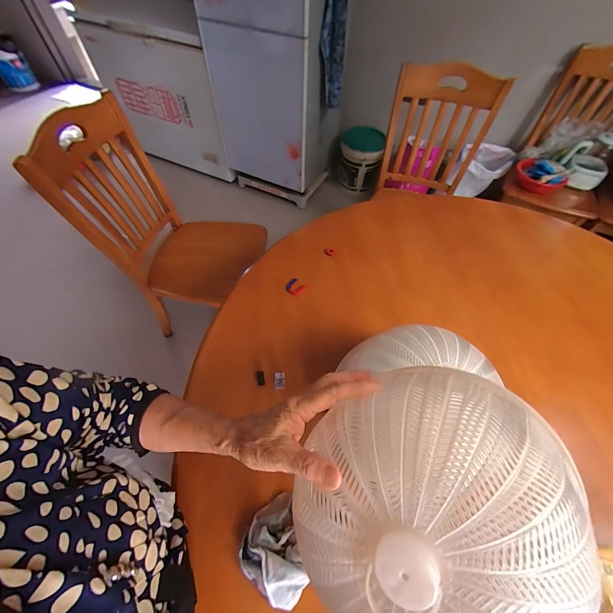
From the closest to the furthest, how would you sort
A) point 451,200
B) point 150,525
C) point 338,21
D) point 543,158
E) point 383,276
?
point 150,525, point 383,276, point 451,200, point 338,21, point 543,158

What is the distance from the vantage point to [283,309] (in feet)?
2.120

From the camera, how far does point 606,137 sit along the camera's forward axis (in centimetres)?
132.5

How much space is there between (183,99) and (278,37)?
27.19 inches

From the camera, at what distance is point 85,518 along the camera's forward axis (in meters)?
0.236

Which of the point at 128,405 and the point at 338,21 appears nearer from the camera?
the point at 128,405

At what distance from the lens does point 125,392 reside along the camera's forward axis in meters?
0.324

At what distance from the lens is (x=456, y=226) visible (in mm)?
798

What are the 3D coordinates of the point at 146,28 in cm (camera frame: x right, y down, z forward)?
(-86.5, -149.9, 153.9)

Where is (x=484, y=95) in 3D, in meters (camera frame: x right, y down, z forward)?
(0.725, -0.859, 1.162)

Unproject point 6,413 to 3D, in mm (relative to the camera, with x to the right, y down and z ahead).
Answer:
(-216, 77, 206)

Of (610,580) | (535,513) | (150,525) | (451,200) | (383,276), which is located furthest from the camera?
(451,200)

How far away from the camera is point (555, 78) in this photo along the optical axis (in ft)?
4.697

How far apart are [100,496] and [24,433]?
3.76 inches

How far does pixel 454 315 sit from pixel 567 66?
1634 mm

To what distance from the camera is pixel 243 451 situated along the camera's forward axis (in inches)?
10.06

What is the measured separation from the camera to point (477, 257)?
0.744 m

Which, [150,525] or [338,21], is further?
[338,21]

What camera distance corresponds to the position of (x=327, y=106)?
1625mm

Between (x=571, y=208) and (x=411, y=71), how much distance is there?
111.7 centimetres

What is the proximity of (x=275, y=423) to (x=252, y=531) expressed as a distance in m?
0.270

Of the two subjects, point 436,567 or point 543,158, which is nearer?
point 436,567

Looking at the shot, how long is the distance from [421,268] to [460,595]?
0.606 meters
